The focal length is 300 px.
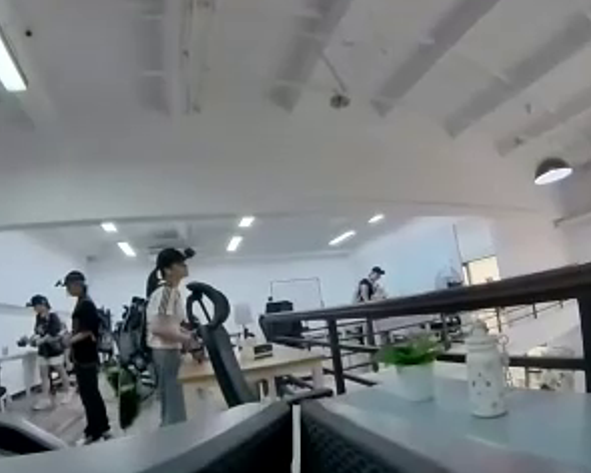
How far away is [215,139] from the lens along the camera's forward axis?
3.413 meters

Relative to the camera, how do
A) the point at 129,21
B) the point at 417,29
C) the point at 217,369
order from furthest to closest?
the point at 417,29, the point at 129,21, the point at 217,369

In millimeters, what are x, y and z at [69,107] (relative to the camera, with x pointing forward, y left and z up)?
(2818, 2562, 1496)

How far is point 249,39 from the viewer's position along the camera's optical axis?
2744 millimetres

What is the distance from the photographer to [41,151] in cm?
269.7

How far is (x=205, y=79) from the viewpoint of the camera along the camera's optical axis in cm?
311.3

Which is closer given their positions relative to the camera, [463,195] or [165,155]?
[165,155]

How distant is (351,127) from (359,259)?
221.8 cm

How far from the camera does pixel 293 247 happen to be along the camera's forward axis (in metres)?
4.980

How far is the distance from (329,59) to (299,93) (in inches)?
21.48

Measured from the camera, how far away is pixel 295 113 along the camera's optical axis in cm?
384.0

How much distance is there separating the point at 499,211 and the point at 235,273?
187.89 inches

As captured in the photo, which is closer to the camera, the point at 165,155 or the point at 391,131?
the point at 165,155

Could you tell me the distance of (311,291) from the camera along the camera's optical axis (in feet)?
16.916

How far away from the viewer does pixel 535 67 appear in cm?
320.0

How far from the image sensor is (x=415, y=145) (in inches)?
173.27

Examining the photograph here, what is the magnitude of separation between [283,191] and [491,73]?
335.8cm

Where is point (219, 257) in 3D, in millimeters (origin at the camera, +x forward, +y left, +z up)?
(4865, 1255, -345)

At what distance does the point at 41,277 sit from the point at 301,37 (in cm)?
508.5

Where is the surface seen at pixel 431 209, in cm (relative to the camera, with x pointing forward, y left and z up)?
(444.0, -210.6, 42.8)

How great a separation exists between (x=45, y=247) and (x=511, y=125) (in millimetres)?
8177

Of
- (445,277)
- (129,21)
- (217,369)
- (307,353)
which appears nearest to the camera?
(217,369)

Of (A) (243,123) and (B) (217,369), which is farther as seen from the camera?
(A) (243,123)
